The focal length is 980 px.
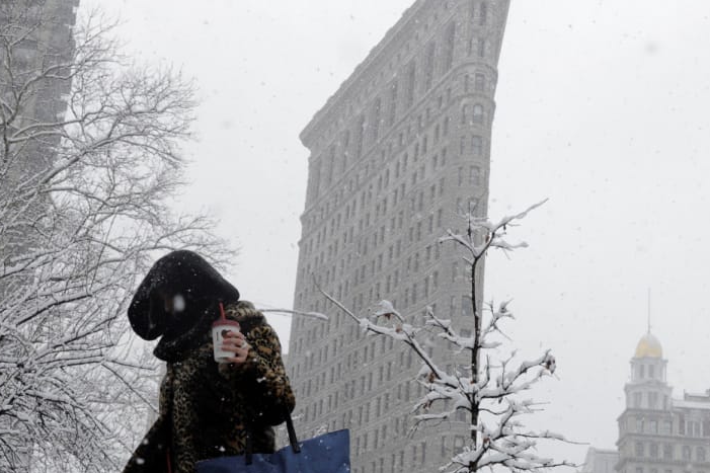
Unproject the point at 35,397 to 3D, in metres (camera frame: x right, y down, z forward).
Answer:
(-4.26, 2.15, 12.82)

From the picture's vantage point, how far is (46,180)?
2143 cm

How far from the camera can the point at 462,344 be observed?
55.9 feet

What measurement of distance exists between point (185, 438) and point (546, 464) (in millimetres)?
13810

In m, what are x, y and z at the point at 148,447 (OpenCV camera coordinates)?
(-0.83, 0.85, 3.87)

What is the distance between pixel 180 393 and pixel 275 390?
0.38 m

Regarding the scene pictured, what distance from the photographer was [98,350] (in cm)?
1331

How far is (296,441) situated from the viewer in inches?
143

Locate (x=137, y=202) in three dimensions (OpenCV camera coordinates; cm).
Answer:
(-493, -76, 2221)

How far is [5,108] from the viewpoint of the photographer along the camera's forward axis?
932 inches

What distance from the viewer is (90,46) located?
23305mm

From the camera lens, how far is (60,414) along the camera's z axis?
13.4m

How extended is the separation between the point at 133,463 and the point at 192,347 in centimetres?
52

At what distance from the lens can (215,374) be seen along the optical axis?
3.81 metres

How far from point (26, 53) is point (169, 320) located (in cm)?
5478

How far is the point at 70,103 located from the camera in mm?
22963

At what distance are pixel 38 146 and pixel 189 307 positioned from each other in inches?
932

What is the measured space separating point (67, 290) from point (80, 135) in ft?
34.2
